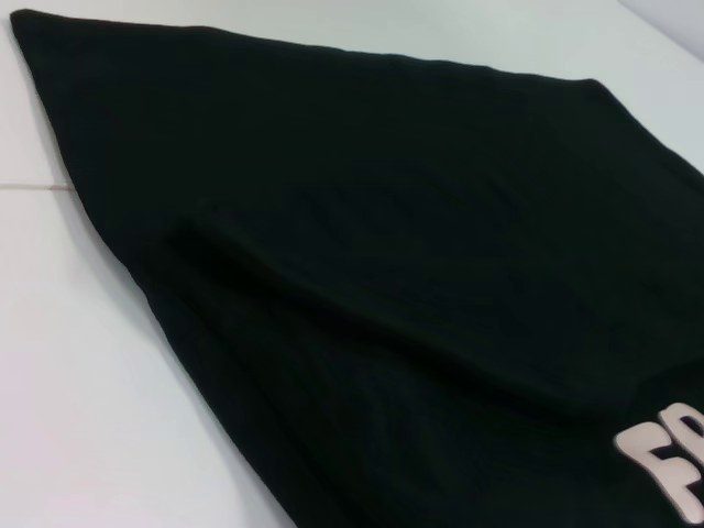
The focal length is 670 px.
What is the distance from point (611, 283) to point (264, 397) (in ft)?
0.80

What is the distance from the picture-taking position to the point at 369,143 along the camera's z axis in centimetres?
42.0

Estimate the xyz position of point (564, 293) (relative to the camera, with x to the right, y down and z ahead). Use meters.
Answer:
(0.122, 0.014, 0.374)

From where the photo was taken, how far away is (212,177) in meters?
0.34

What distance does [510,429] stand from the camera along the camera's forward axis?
282 millimetres

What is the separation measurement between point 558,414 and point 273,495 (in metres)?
0.14

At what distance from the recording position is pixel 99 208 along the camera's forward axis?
0.29 m

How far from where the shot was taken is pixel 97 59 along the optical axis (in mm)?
377

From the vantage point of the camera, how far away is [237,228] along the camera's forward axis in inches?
11.62

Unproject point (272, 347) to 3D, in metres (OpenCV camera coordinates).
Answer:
(-0.028, 0.031, 0.260)

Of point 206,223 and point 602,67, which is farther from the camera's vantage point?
point 602,67

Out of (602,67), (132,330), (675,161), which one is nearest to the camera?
(132,330)

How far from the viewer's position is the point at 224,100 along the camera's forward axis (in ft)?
1.30

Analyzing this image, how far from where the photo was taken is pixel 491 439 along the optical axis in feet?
0.90

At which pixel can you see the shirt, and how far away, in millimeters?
(385, 275), 327 millimeters

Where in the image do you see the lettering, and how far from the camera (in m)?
[666,462], 0.294 m

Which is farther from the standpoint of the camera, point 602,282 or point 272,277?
point 602,282

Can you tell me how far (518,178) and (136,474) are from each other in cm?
33.2

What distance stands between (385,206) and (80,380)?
198 mm
